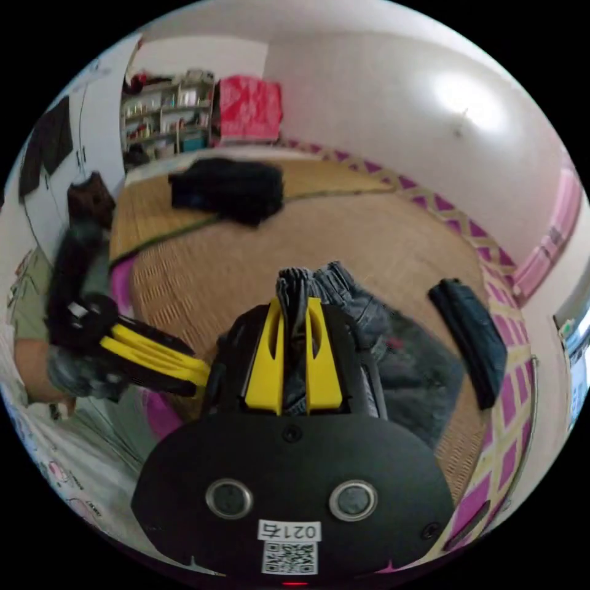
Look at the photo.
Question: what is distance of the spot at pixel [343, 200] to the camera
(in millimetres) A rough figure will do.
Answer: approximately 802 mm

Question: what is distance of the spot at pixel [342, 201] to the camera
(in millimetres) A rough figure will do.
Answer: approximately 777 mm

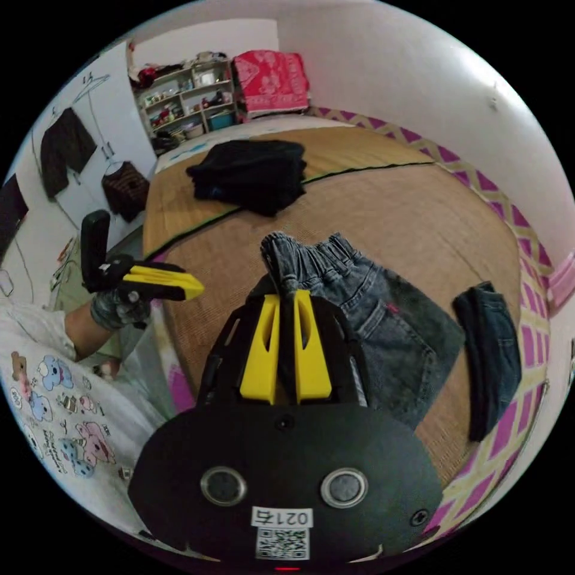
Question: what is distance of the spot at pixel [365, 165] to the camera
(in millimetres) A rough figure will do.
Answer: approximately 676 mm

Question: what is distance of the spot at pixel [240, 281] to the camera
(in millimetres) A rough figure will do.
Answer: approximately 379 mm

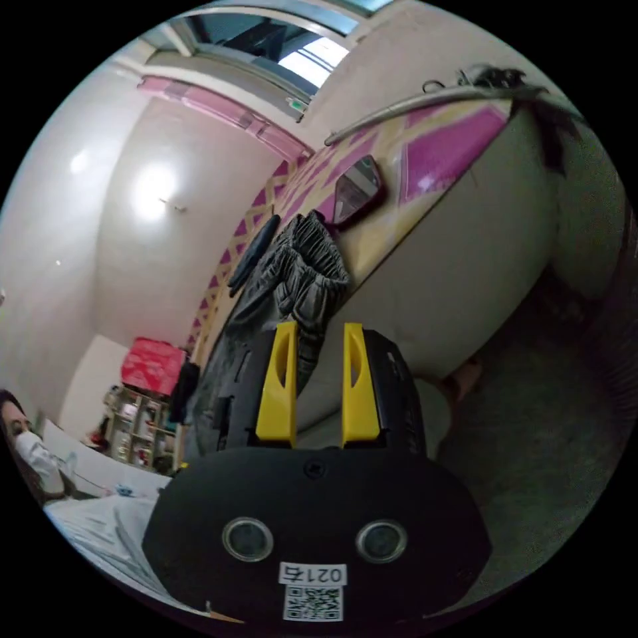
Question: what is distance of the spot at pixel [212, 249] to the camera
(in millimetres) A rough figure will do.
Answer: approximately 2066 mm

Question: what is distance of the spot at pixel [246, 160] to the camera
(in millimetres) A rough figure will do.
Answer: approximately 1466 mm

